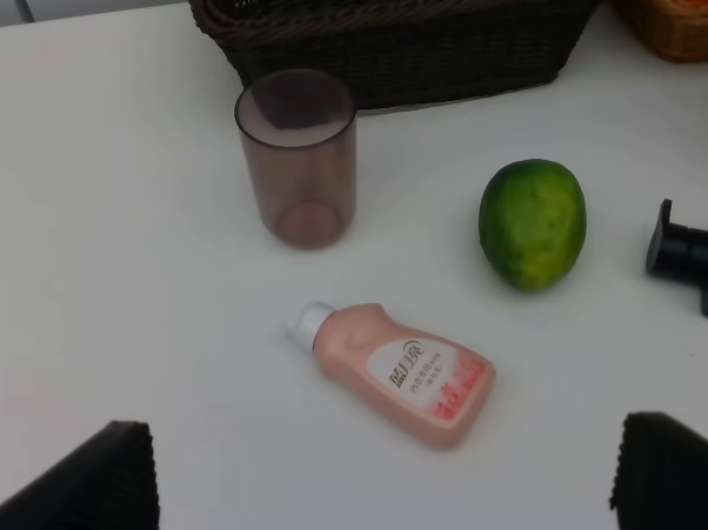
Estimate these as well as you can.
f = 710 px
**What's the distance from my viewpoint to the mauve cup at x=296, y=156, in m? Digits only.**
0.389

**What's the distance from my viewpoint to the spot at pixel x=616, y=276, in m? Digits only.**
0.451

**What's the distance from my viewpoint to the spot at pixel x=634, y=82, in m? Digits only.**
0.560

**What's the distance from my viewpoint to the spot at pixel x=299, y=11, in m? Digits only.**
0.599

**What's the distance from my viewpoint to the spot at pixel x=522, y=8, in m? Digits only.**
0.474

